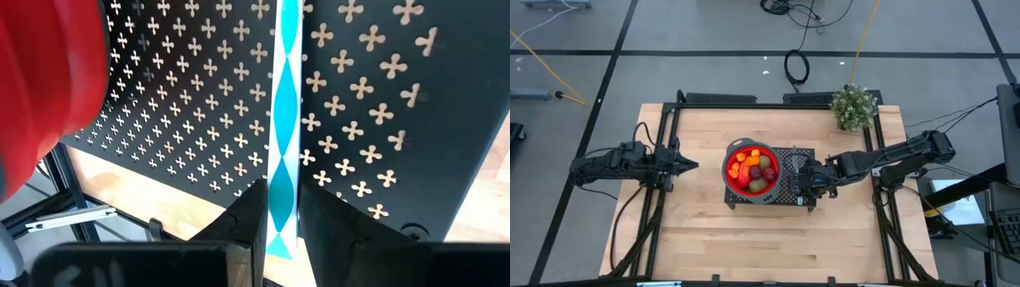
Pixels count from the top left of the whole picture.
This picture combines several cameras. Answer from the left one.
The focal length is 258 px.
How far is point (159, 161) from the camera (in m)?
0.150
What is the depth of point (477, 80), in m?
0.071
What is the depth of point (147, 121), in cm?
14.1
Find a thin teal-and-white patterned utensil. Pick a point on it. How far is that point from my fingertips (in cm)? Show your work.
Where the fingertips would meet: at (281, 189), depth ≈ 10.9 cm
Thin teal-and-white patterned utensil: at (284, 95), depth ≈ 9.1 cm
Forward = object depth - fingertip depth = 9.1 - 10.9 = -1.8 cm
Right of the fingertips ≈ -0.1 cm
Down from the fingertips ≈ -3.6 cm
Distance = sqrt(forward^2 + right^2 + down^2) = sqrt((-1.8)^2 + (-0.1)^2 + (-3.6)^2) = 4.0 cm
